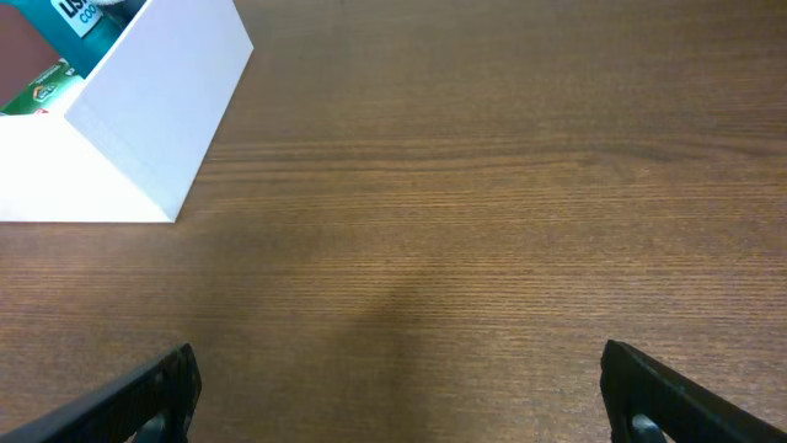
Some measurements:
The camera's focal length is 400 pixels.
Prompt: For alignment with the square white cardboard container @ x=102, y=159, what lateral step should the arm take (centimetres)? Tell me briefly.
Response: 15.0 centimetres left, more or less.

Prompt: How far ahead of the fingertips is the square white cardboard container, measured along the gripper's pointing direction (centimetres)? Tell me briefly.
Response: Around 12.8 centimetres to go.

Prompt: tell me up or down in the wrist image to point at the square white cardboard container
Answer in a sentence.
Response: That's a move up.

